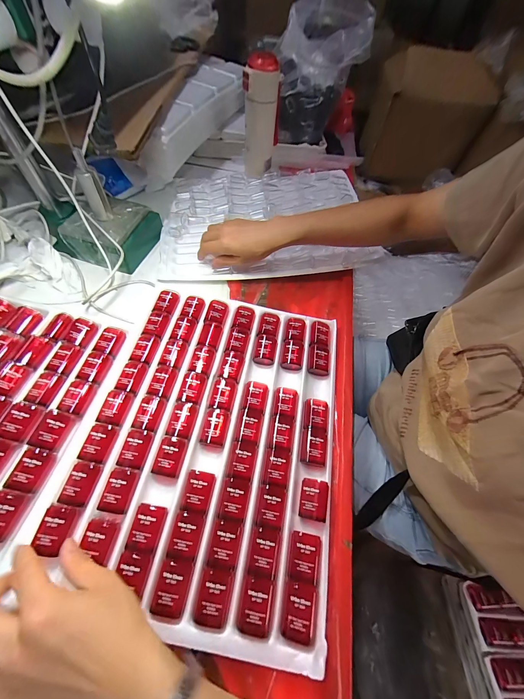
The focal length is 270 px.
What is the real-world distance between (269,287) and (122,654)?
1.480ft

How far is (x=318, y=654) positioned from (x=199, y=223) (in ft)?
2.033

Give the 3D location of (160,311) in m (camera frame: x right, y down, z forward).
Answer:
(-0.153, -0.057, 0.402)

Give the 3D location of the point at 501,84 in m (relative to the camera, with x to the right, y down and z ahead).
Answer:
(0.960, -1.062, 1.064)

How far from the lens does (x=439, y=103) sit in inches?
42.32

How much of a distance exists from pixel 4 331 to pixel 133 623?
1.251 ft

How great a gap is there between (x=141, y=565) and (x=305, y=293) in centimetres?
43.0

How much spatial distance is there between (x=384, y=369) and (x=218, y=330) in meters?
0.301

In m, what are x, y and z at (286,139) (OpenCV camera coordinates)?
(0.063, -0.535, 0.676)

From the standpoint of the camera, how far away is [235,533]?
273 mm

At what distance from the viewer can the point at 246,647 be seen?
9.43 inches

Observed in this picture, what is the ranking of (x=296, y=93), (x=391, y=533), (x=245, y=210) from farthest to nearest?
(x=296, y=93) → (x=245, y=210) → (x=391, y=533)

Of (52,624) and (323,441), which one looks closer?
(52,624)

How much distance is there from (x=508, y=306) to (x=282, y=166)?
637mm

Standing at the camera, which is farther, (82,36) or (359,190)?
(359,190)

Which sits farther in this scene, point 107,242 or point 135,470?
point 107,242

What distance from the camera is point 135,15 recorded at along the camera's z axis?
0.402 meters

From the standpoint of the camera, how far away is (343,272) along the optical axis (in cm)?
49.0

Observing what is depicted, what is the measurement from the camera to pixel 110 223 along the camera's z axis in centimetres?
45.0

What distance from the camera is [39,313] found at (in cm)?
39.3

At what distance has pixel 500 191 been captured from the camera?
25.0cm

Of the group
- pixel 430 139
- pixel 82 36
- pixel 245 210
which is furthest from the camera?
pixel 430 139

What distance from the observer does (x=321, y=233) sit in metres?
0.410
